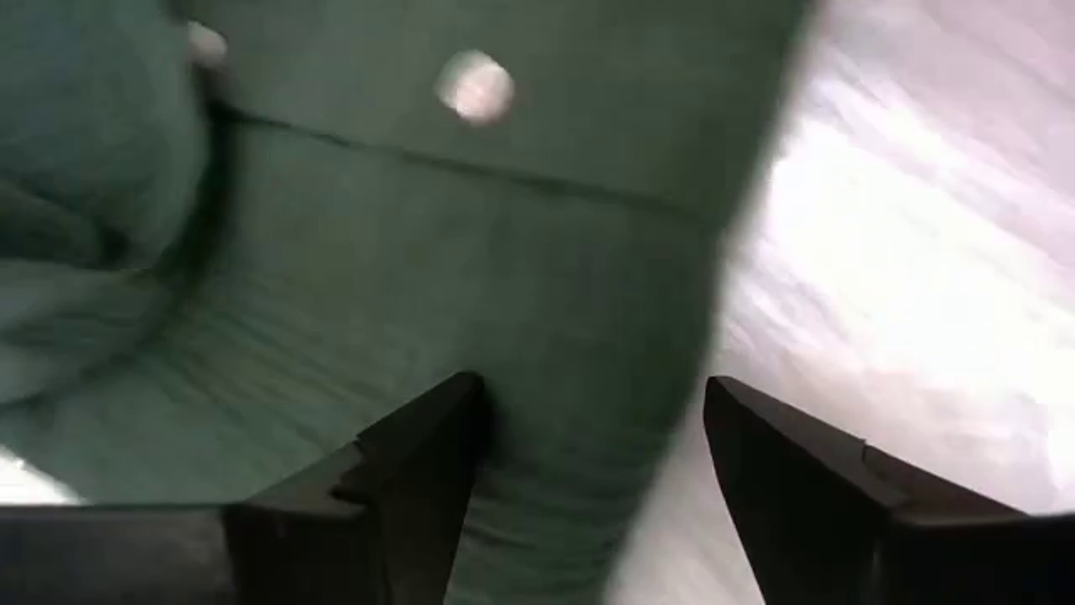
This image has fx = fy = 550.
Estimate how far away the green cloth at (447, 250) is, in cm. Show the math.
Actual size ≈ 12.9 cm
Edge pixels: (183, 175), (708, 325)
Size in the image = sqrt((708 - 183)^2 + (325 - 175)^2) = 546 px
Depth = focal length * actual size / size in the image = 550 * 12.9 / 546 = 13.0 cm
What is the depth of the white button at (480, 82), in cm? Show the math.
Actual size ≈ 1.4 cm
Edge pixels: (456, 113), (496, 63)
Size in the image = sqrt((496 - 456)^2 + (113 - 63)^2) = 64 px
Depth = focal length * actual size / size in the image = 550 * 1.4 / 64 = 12.0 cm
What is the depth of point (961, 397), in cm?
11.0
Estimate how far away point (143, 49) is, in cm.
13.9
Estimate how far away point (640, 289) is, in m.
0.111
